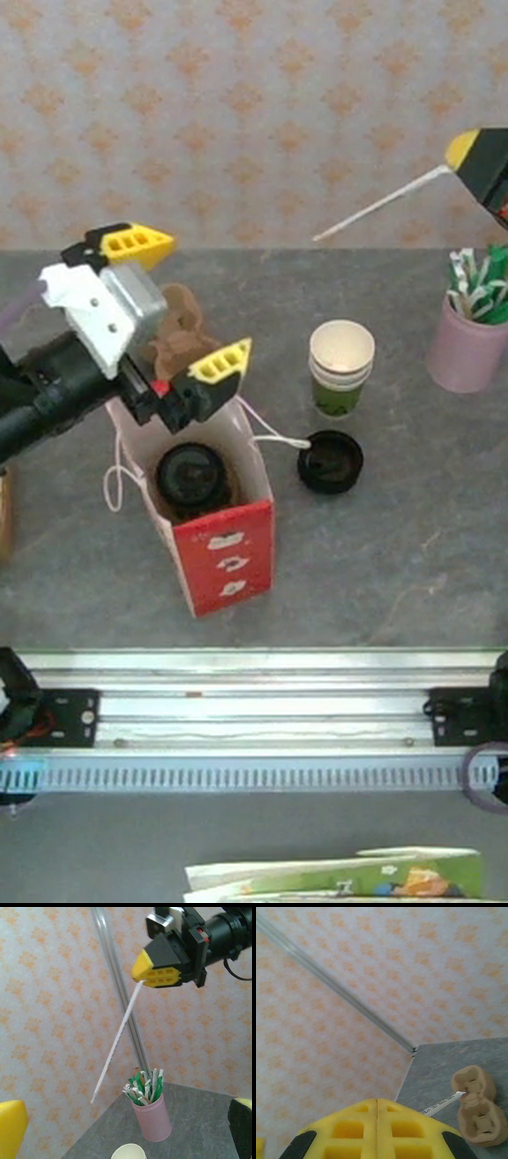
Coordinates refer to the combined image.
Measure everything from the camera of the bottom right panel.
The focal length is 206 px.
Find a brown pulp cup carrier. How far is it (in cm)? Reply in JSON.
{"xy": [479, 1106], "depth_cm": 55.7}
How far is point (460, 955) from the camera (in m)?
0.536
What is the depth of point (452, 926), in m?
0.481
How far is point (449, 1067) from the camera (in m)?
0.825
